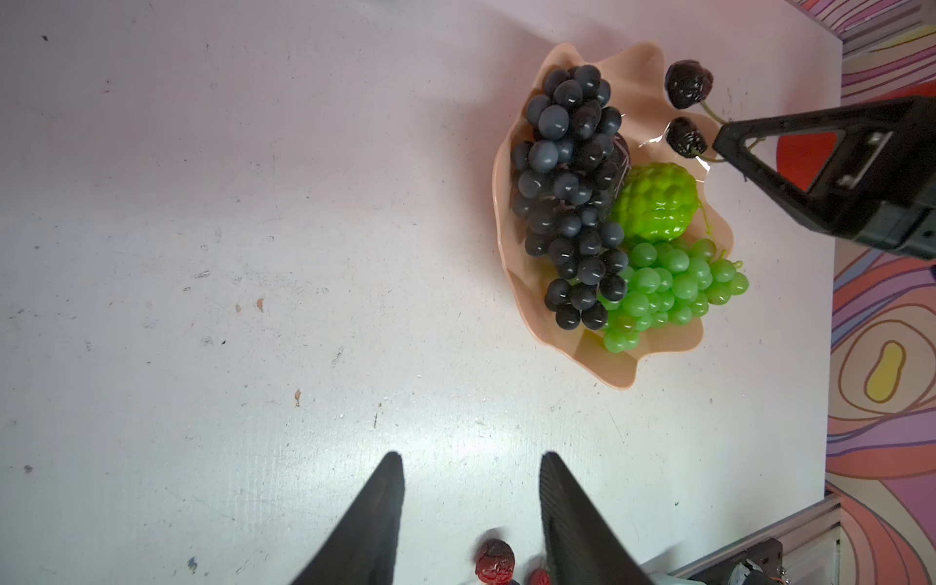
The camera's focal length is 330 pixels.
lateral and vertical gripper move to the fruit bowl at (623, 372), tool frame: 5 in to the right, 3 in down
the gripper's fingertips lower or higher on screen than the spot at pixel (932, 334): lower
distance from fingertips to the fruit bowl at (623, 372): 8 in
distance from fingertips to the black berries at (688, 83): 10 in
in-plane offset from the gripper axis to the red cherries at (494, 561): 1 in to the right, 9 in down
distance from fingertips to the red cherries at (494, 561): 9 in
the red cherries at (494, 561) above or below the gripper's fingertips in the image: below
